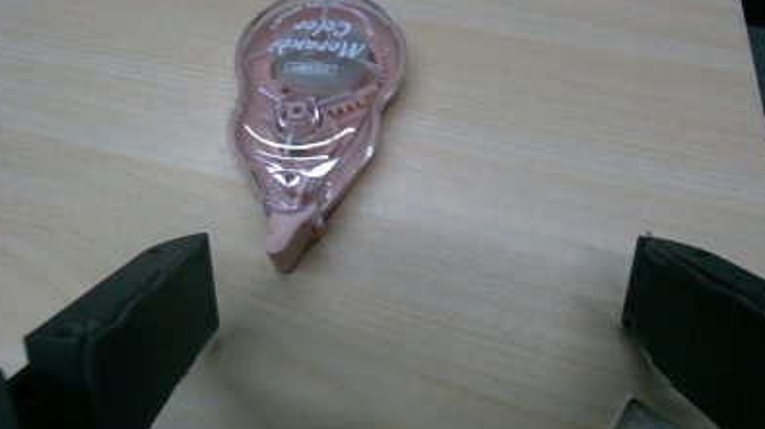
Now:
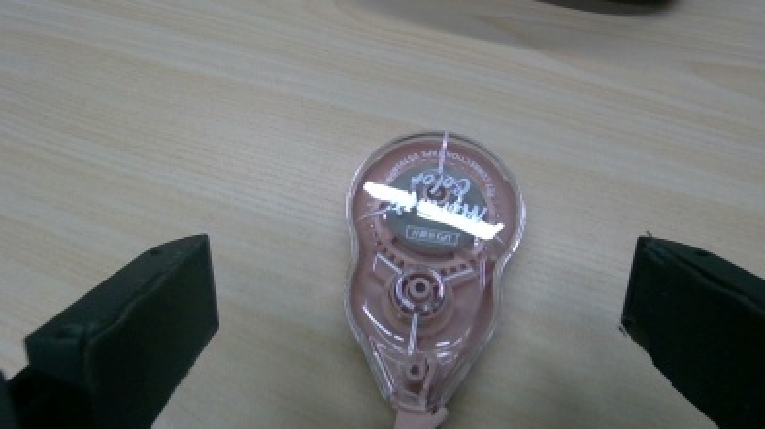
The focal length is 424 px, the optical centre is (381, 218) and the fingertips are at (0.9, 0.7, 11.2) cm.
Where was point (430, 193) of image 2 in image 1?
[311, 35]
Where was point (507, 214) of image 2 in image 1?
[387, 52]
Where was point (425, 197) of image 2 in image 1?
[307, 39]
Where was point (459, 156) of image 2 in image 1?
[342, 5]
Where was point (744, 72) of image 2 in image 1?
out of view
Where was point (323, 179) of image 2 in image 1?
[220, 51]
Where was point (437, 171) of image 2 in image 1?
[320, 19]
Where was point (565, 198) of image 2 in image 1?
[455, 53]
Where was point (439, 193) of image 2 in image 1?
[321, 35]
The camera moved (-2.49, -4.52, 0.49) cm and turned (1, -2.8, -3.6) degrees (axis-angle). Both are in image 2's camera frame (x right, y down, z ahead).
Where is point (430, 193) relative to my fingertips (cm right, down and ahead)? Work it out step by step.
Match in image 1: (311, 35)
Lens distortion: small
With the camera's turn undone = (311, 35) rotated by (-1, 2.8, 3.6) degrees = (344, 41)
Disparity in y = 41 - 193 = -152 px
Pixels from centre = 41 - 218 = -177 px
Depth = (focal length * move down - pixels from centre * move ahead) / disparity = (424 * (-4.52) - (-177) * 0.49) / (-152) = (-1916.48 - (-86.73)) / (-152) = -1829.75 / (-152) = 12.0 cm
Right of the camera = (x - centre x) * depth / focal length = (430 - 381) * 12.0 / 424 = 1.4 cm
Down from the camera = (y - centre y) * depth / focal length = (193 - 218) * 12.0 / 424 = -0.7 cm
From the fingertips = (right, down, depth) - fingertips = (1.4, -0.7, 12.0) - (0.9, 0.7, 11.2) = (0.5, -1.4, 0.8) cm
Between the fingers? maybe
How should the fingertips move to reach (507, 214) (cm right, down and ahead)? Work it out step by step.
Match in image 1: (387, 52)
Lens distortion: small
With the camera's turn undone = (387, 52) rotated by (-1, 2.8, 3.6) degrees = (418, 61)
Disparity in y = 61 - 214 = -153 px
Pixels from centre = 61 - 218 = -157 px
Depth = (focal length * move down - pixels from centre * move ahead) / disparity = (424 * (-4.52) - (-157) * 0.49) / (-153) = (-1916.48 - (-76.93)) / (-153) = -1839.55 / (-153) = 12.0 cm
Right of the camera = (x - centre x) * depth / focal length = (507 - 381) * 12.0 / 424 = 3.6 cm
Down from the camera = (y - centre y) * depth / focal length = (214 - 218) * 12.0 / 424 = -0.1 cm
From the fingertips = (right, down, depth) - fingertips = (3.6, -0.1, 12.0) - (0.9, 0.7, 11.2) = (2.7, -0.8, 0.8) cm
Between the fingers? maybe
